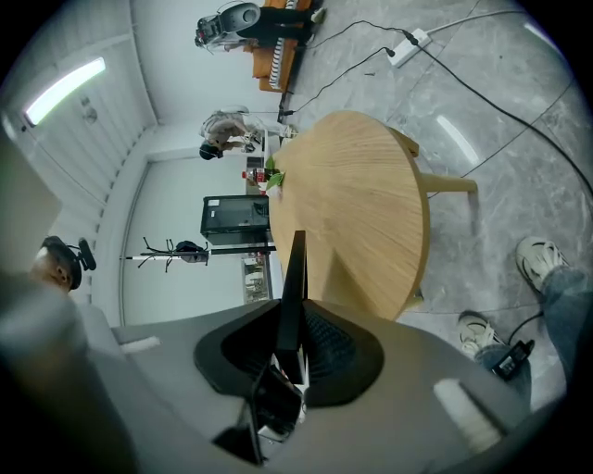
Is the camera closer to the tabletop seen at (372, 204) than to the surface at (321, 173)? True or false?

True

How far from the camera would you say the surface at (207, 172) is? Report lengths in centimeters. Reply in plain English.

From where the picture was taken, the surface at (207, 172) is about 200.0 cm away.

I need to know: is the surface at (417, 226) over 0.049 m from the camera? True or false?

True

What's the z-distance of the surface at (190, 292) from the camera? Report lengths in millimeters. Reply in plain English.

Along the camera's viewing axis, the surface at (190, 292) is 1447 mm out.

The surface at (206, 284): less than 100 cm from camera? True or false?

False

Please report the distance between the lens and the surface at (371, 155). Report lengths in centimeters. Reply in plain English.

From the lens, the surface at (371, 155) is about 12.6 cm away.

